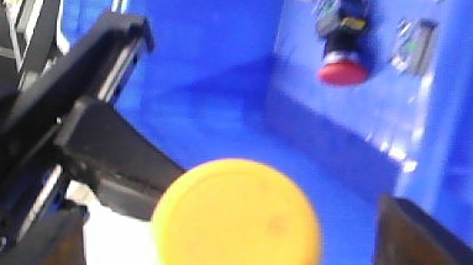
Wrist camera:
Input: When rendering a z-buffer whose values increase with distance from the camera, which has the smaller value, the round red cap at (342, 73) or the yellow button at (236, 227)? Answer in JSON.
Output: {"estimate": "the yellow button"}
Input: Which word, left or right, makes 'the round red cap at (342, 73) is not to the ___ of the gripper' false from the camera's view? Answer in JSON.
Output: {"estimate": "right"}
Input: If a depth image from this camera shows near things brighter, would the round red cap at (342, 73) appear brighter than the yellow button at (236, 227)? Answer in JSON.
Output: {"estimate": "no"}
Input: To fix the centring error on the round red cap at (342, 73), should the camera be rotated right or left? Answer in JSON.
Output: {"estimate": "right"}
